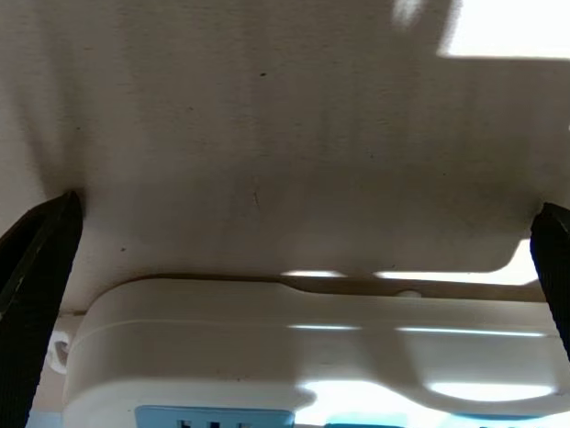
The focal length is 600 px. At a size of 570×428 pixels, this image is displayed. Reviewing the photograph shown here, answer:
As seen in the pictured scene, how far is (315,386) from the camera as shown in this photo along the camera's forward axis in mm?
122

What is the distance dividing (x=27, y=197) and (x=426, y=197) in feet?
0.273

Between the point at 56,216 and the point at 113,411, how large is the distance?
0.142 ft

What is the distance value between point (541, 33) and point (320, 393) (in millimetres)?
79

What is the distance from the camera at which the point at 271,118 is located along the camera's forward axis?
11.2 cm

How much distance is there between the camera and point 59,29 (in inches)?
3.90

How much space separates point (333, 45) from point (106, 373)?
78mm

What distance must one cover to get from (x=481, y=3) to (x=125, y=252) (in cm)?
8.8

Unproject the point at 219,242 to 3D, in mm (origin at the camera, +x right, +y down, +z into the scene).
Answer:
(-14, 7, 133)

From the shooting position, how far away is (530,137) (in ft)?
0.381

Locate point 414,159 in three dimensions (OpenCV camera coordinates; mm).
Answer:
(26, -11, 119)

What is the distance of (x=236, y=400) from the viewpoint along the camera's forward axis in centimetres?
12.3

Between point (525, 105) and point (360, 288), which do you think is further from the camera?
point (360, 288)

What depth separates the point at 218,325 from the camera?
12.8cm

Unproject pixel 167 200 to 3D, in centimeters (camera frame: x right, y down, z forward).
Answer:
(-2.4, -0.3, 12.5)

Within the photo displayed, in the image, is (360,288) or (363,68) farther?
(360,288)

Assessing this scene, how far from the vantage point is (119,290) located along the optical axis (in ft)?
0.447

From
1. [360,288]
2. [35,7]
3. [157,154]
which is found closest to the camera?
[35,7]

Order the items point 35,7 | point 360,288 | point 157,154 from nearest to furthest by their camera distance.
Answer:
1. point 35,7
2. point 157,154
3. point 360,288

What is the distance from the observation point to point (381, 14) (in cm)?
9.9

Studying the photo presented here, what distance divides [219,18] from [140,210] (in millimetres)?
47

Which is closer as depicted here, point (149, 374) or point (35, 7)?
point (35, 7)

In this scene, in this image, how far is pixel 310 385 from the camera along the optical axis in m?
0.122
